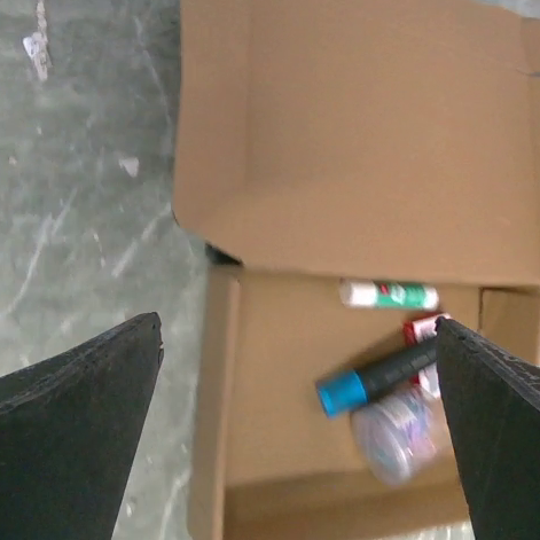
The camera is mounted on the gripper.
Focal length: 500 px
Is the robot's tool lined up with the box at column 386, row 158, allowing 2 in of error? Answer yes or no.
no
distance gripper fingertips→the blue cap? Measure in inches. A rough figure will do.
9 in
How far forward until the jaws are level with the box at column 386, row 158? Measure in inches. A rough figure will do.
8 in
